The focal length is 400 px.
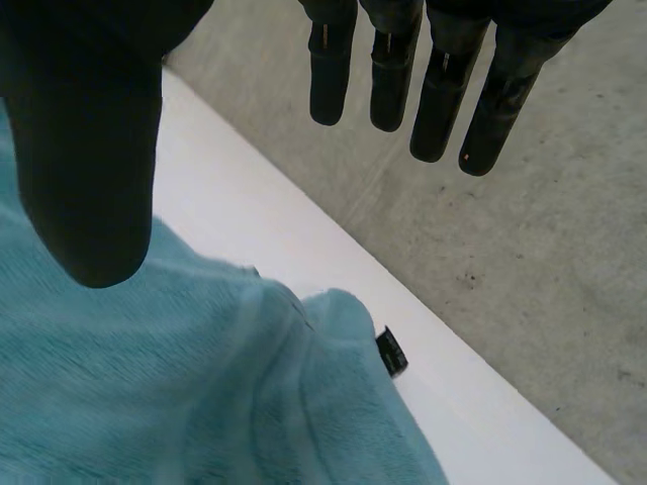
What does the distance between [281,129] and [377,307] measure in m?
0.38

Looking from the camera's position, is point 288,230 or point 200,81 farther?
point 200,81

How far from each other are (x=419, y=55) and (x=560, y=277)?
1.188ft

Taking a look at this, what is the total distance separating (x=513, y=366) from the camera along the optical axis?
0.54 meters

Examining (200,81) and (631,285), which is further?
(200,81)

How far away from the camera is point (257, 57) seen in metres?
0.74

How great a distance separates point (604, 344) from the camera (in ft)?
1.57

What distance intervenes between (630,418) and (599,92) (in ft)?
1.27

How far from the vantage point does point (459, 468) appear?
0.35 meters

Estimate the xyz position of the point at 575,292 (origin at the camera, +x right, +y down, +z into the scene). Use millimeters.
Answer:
(318, 66, 491)

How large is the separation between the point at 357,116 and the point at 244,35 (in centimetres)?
30.4

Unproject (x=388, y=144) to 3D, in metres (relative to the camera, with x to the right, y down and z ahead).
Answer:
(0.105, -0.145, 0.612)

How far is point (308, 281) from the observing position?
467 millimetres

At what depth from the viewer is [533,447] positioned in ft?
1.46

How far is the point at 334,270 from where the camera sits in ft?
1.72

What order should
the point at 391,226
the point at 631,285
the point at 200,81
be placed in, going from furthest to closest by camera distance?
the point at 200,81 → the point at 391,226 → the point at 631,285

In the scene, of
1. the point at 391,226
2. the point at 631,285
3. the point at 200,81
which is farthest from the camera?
the point at 200,81

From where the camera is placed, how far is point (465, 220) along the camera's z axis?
0.56 meters

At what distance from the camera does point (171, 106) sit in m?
0.69

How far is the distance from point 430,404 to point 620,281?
0.911 feet

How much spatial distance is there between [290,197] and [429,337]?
0.999ft

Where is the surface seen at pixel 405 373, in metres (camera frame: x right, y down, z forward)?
(0.091, 0.142, 0.422)

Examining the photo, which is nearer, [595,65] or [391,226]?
[595,65]
